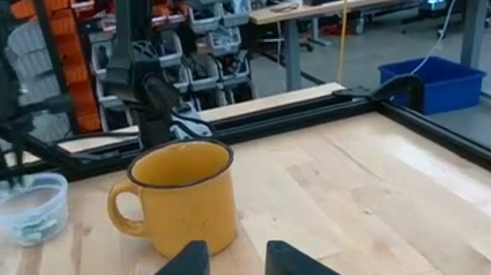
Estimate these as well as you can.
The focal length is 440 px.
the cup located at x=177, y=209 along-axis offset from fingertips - 290 mm
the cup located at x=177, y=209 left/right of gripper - left
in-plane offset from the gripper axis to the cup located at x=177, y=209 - left 26 mm; down 117 mm
